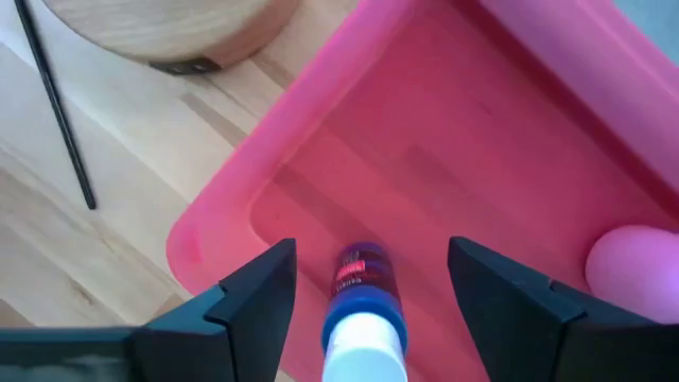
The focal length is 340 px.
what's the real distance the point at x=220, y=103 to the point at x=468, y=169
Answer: approximately 5.8 inches
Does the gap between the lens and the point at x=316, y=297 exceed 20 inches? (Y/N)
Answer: N
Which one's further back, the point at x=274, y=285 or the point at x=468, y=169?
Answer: the point at x=468, y=169
